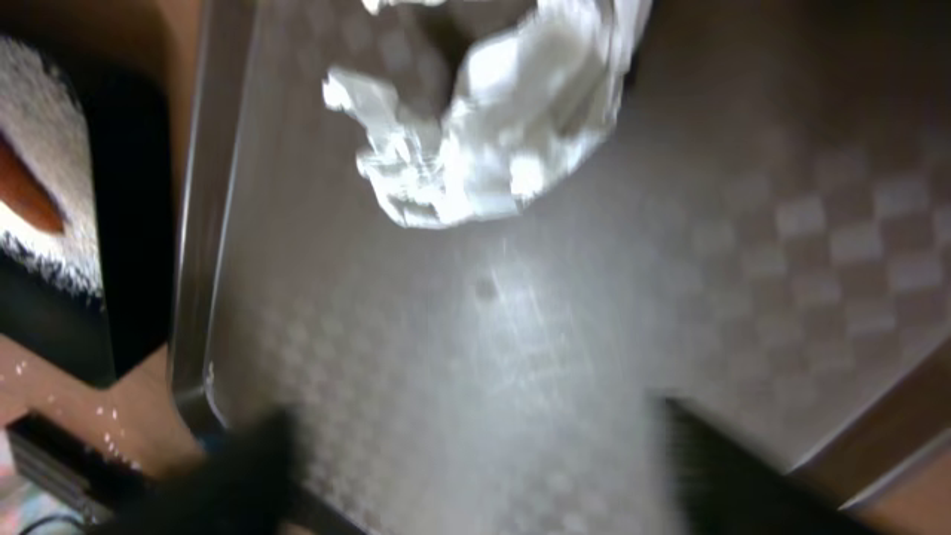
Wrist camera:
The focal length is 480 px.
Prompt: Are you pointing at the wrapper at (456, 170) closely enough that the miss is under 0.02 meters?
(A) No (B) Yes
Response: (A) No

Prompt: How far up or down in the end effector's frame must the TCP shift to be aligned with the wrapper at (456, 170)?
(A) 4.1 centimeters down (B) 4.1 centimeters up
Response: (B) 4.1 centimeters up

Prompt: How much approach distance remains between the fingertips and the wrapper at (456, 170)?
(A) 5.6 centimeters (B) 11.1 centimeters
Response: (A) 5.6 centimeters

